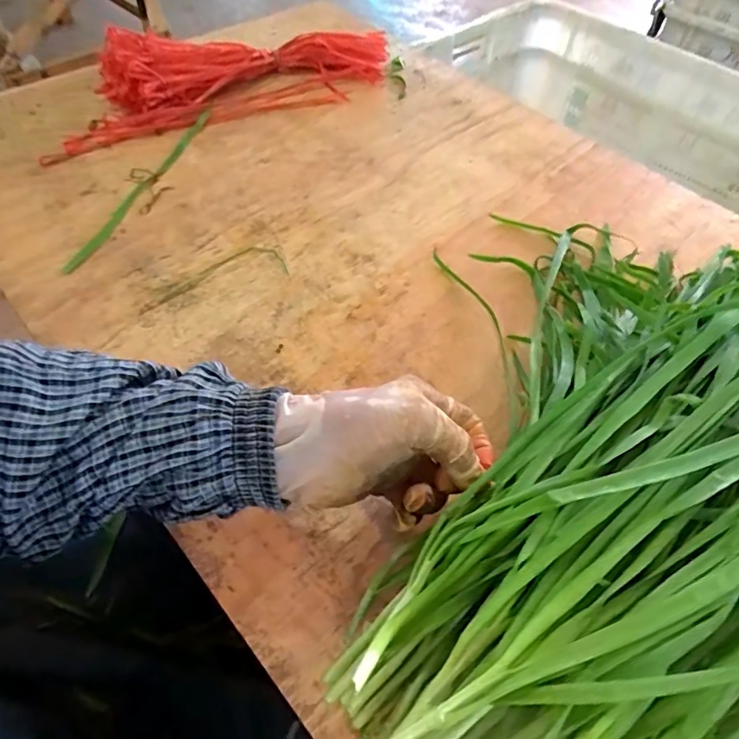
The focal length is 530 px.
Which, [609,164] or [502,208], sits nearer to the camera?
[502,208]

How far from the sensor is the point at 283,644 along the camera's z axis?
29.7 cm

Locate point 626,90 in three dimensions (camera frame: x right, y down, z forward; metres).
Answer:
(0.478, -0.520, 0.983)

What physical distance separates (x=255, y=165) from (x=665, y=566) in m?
0.498

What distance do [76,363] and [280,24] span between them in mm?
588

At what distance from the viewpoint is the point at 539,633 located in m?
0.198

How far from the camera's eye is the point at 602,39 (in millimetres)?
981

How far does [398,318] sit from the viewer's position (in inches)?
17.31

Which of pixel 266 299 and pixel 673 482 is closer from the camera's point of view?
pixel 673 482

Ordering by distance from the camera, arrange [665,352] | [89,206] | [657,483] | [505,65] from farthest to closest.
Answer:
[505,65] > [89,206] > [665,352] > [657,483]

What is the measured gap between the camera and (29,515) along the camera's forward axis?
257 millimetres

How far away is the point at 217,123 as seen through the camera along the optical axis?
57.4 cm

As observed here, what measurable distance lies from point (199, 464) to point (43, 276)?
0.305 m

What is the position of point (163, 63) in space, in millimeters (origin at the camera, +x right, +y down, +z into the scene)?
(-211, -313, 540)

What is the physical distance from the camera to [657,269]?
0.486m

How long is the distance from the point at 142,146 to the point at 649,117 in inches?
36.19

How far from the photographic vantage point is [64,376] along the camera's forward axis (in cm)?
26.4

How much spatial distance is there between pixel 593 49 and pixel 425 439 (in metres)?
1.083

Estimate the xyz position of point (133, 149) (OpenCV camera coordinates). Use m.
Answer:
(-0.237, -0.221, 0.530)

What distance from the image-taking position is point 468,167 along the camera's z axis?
572 millimetres

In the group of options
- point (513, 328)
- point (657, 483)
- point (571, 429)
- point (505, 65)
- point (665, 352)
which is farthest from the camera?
point (505, 65)

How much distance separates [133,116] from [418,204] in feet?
1.036
